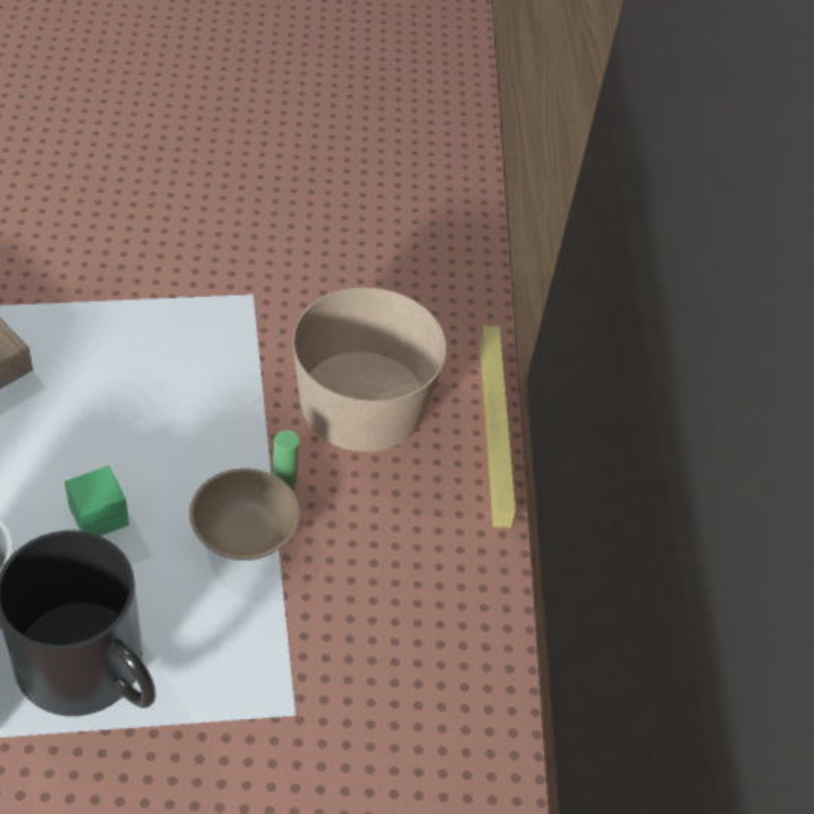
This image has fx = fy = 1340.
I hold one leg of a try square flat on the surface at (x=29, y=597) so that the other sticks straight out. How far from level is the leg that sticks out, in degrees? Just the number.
0
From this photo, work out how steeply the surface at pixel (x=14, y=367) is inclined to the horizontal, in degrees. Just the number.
90
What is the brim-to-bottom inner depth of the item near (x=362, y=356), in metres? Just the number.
0.07
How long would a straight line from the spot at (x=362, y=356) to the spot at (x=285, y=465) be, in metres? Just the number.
0.15
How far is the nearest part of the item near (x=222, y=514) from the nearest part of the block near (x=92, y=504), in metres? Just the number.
0.05
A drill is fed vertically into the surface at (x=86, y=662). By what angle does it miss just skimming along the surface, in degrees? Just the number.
0
